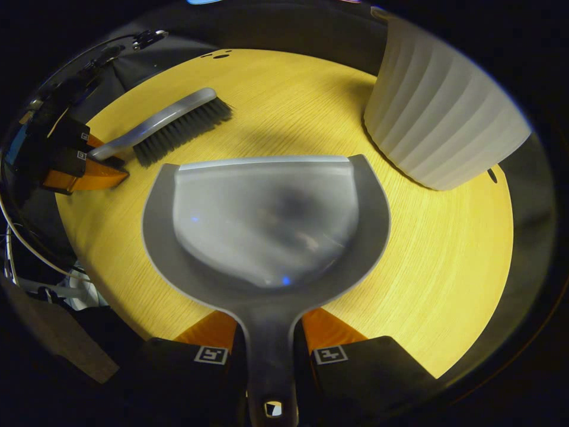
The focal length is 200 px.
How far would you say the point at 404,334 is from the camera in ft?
0.481

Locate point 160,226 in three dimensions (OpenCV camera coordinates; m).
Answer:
(-0.104, 0.012, 0.135)

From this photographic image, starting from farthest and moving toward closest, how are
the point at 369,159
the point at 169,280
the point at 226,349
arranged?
1. the point at 369,159
2. the point at 169,280
3. the point at 226,349

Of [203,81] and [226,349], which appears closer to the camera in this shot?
[226,349]

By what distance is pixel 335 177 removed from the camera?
0.178 meters

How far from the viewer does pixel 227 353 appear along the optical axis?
6.1 cm

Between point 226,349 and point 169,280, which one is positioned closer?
point 226,349

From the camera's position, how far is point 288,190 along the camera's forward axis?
173mm

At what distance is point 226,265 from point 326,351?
0.112m

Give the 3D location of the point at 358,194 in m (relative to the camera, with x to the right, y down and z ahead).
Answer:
(0.071, -0.020, 0.172)

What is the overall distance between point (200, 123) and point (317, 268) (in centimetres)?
23.0

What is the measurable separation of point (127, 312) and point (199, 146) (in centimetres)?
25.3

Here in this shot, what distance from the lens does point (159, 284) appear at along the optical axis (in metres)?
0.154

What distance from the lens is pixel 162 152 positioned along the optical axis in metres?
0.190

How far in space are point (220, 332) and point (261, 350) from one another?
2.6cm

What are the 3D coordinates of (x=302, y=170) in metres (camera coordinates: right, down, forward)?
(0.018, -0.046, 0.176)

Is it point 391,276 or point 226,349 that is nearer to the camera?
point 226,349

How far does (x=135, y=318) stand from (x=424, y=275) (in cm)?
34.8

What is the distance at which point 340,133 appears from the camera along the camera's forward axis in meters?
0.219

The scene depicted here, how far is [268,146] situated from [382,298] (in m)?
0.227

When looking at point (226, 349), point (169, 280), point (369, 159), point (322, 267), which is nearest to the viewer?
point (226, 349)

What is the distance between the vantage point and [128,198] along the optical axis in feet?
0.580

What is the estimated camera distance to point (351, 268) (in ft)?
0.427
